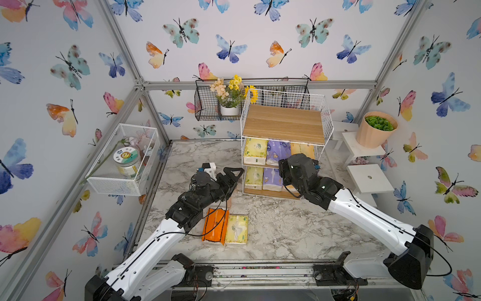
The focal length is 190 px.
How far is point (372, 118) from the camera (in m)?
0.820
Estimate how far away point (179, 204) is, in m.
0.564
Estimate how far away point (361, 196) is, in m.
0.956
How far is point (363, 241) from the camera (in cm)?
84.1
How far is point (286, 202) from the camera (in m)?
0.964
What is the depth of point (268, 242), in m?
0.841
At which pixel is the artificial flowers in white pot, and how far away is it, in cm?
(230, 100), 93.9 cm
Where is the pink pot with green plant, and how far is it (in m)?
(375, 129), 0.788 m
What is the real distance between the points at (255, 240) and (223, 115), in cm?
61.7
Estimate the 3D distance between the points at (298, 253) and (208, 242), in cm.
38.9
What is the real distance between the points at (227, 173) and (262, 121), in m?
0.252
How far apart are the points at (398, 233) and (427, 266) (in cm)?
10.8
